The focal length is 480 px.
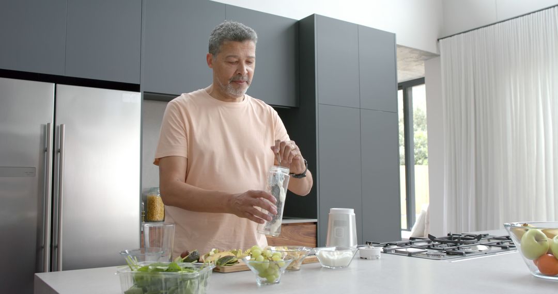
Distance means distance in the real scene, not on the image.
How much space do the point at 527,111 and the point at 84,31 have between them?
3.66 meters

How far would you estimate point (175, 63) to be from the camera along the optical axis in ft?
10.6

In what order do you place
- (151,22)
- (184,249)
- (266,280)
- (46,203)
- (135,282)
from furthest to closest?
(151,22), (46,203), (184,249), (266,280), (135,282)

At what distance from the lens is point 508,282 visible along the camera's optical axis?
1.23m

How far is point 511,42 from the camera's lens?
4410mm

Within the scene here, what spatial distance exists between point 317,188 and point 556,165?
2.09 meters

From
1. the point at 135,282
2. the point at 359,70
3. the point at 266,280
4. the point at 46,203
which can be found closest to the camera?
the point at 135,282

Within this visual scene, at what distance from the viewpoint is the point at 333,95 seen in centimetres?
383

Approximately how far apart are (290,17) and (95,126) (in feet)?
6.83

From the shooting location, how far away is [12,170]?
253 cm

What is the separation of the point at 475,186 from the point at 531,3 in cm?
174

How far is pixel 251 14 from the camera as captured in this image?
3613 millimetres

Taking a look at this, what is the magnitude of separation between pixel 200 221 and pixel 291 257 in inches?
24.1

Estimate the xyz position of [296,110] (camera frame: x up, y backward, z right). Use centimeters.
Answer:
(29, -387, 14)

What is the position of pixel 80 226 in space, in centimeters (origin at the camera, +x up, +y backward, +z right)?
(-44, -268, -110)

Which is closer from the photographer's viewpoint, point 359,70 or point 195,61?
point 195,61

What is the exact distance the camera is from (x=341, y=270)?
139cm

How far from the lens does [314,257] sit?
5.04 feet

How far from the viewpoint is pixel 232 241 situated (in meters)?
1.81

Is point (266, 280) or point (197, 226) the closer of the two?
point (266, 280)

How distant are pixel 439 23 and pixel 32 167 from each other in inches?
168

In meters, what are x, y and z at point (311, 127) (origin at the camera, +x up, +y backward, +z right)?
(0.15, -3.70, 0.25)

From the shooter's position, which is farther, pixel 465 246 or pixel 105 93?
pixel 105 93
